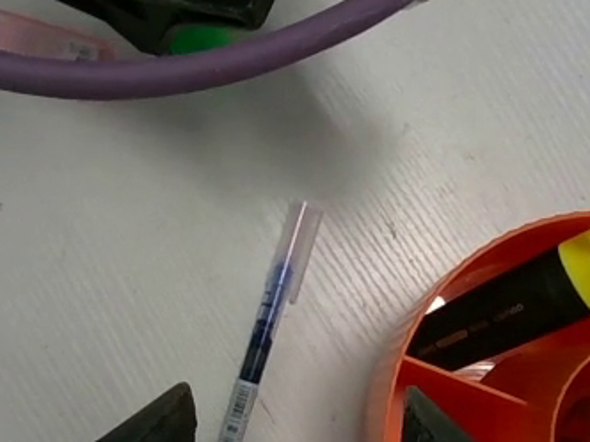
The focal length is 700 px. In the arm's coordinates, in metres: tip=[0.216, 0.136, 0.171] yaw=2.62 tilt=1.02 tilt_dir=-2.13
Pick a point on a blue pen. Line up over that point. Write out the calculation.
Blue pen: pixel (287, 270)
Going straight down, the gripper lands at: (291, 410)
Gap right in the image ~ -0.003 m
Gap up in the image ~ 0.062 m
Image right, in the arm's axes = (cos(yaw), sin(yaw)) = (cos(2.62), sin(2.62)) = (-0.867, 0.498)
Image up, in the arm's axes = (-sin(yaw), cos(yaw)) = (-0.498, -0.867)
Move = gap right * image right + gap up * image up = -0.003 * (-0.867, 0.498) + 0.062 * (-0.498, -0.867) = (-0.028, -0.055) m
Goal = tip + move = (0.216, 0.136) + (-0.028, -0.055) = (0.188, 0.081) m
Length of the move = sqrt((-0.028)**2 + (-0.055)**2) = 0.062 m
Already lined up (within 0.02 m)? 0.062 >= 0.02, so no
